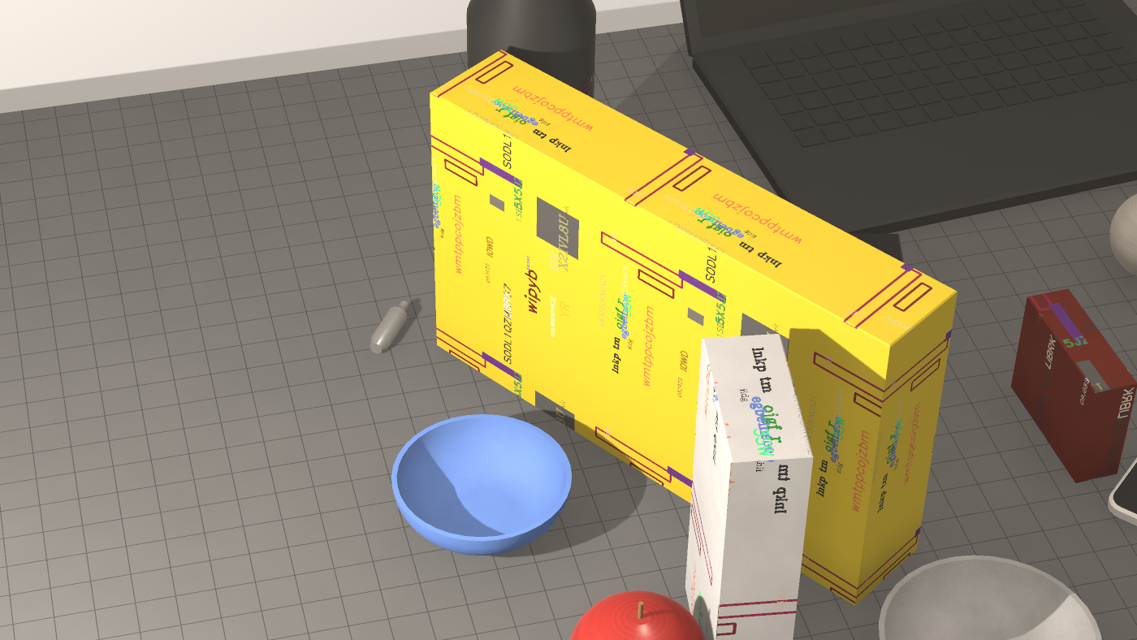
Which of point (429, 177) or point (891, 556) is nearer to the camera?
point (891, 556)

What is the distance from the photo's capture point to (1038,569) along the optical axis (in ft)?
4.266

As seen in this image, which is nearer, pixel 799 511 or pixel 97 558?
pixel 799 511

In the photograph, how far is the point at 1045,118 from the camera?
1.639m

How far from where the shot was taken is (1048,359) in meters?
1.391

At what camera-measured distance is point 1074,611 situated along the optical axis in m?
1.283

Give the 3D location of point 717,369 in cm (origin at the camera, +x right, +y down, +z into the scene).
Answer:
(7.3, 2.5, 118.6)

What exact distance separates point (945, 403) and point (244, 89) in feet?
1.795

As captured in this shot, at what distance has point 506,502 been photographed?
136.5 cm

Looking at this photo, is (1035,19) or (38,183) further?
(1035,19)

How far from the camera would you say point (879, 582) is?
1327mm

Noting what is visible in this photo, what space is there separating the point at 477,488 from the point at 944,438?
277 millimetres

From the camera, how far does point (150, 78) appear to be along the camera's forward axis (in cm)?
178.8

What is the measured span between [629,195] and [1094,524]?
332 mm

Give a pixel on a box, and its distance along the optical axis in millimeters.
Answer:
[1073, 385], 1367 millimeters

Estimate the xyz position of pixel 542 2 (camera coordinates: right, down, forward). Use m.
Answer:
(-0.015, -0.181, 1.379)

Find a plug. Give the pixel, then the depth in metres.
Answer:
(389, 328), 1.466 metres

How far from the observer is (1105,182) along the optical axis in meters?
1.596

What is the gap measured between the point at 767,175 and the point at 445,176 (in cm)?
29.9
